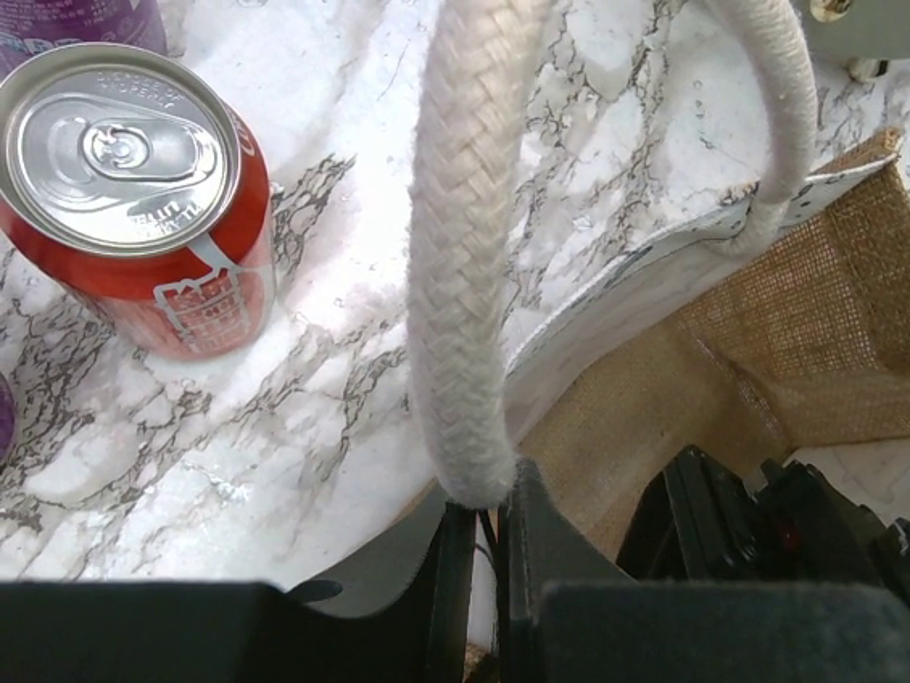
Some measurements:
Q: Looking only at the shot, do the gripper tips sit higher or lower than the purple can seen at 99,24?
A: lower
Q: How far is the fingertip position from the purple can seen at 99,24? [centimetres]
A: approximately 20.5 centimetres
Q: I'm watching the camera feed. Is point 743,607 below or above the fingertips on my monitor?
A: below
